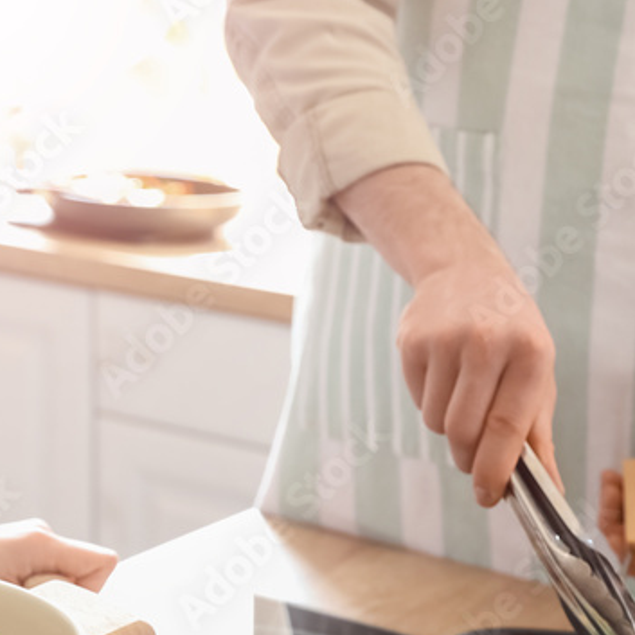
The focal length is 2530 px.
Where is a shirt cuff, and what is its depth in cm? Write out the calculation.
Pixel: (349, 153)
Edges: (290, 187), (416, 110)
Span in pixels = √((416 - 290)² + (187 - 110)²) = 148 px
Physical span ≈ 9.8 cm
Distance = focal length × physical span / span in pixels = 2530 × 9.8 / 148 = 167.5 cm
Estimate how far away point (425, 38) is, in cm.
181.1
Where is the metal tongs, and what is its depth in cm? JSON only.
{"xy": [585, 580], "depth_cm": 147.0}
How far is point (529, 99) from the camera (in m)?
1.77
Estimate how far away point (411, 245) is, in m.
1.64
